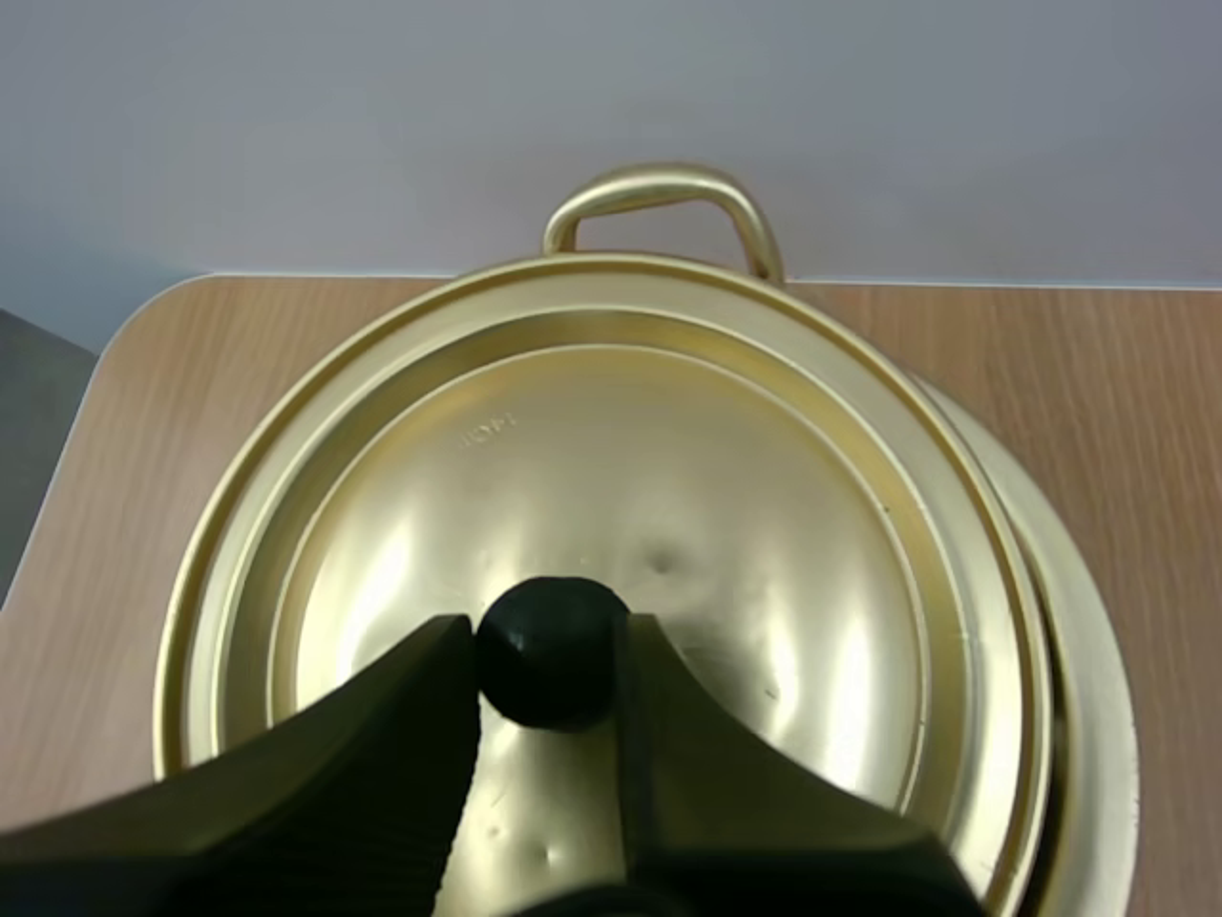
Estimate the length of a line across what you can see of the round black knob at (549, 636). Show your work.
True span ≈ 2.5 cm
Endpoints: (534, 727), (559, 578)
Span in the image = √((559 - 534)² + (727 - 578)²) = 151 px
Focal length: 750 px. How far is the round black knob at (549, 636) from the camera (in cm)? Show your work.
Depth = focal length · true span / span in the image = 750 · 2.5 / 151 = 12.4 cm
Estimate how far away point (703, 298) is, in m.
0.152
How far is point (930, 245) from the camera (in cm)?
21.7
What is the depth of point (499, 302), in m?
0.159
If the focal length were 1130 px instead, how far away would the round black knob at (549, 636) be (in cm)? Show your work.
Depth = focal length · true span / span in the image = 1130 · 2.5 / 151 = 18.7 cm
